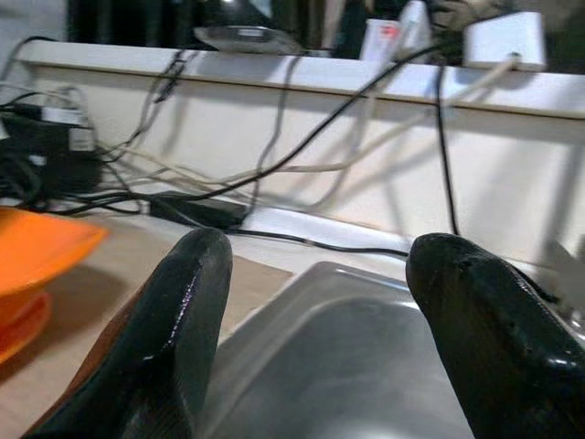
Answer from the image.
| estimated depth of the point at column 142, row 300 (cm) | 6.5 |
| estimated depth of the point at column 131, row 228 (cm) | 46.3 |
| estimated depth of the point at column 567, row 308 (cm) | 35.4 |
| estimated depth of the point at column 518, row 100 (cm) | 37.8 |
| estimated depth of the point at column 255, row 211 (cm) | 53.0 |
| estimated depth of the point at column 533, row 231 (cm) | 42.1 |
